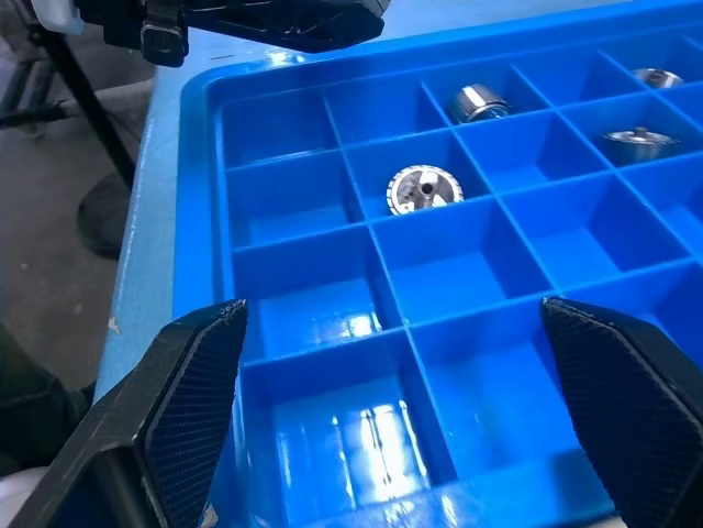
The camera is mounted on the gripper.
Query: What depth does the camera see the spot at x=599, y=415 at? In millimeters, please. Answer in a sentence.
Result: The spot at x=599, y=415 appears at a camera distance of 80mm.
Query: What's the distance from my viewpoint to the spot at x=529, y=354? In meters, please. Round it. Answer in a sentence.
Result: In this image, the depth of the spot at x=529, y=354 is roughly 0.17m.
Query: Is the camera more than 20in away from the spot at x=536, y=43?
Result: no
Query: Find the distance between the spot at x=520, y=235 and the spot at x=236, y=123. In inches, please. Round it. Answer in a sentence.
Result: The direct distance between the spot at x=520, y=235 and the spot at x=236, y=123 works out to 6in.
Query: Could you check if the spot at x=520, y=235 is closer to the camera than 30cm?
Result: yes
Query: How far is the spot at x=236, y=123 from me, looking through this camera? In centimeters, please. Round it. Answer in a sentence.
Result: The range from the camera to the spot at x=236, y=123 is 23cm.
